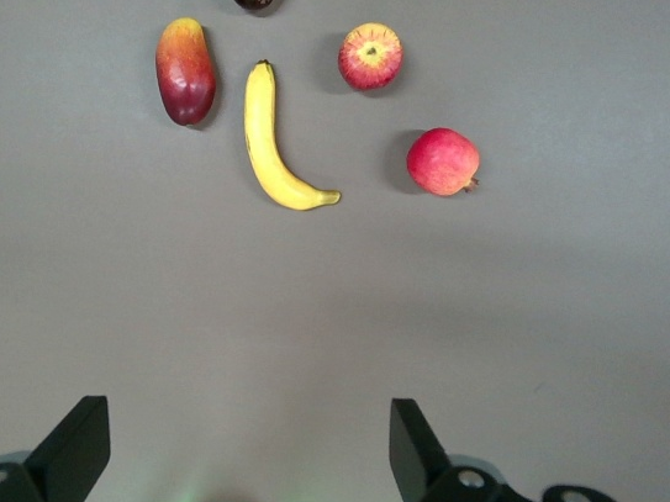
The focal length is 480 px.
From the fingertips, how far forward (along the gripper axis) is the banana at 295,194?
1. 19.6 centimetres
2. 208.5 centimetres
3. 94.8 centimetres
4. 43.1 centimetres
4.

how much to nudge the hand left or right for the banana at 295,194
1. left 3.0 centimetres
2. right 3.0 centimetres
2.

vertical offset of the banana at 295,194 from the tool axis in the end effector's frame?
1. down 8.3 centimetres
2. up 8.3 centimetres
2.

